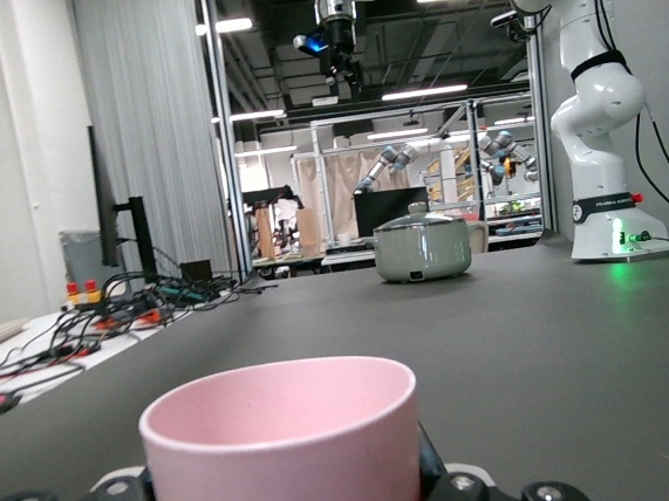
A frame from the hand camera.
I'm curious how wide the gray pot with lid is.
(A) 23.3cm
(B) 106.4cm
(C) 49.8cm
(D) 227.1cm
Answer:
(A)
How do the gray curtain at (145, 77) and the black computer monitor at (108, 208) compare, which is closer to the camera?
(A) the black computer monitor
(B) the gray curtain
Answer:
(A)
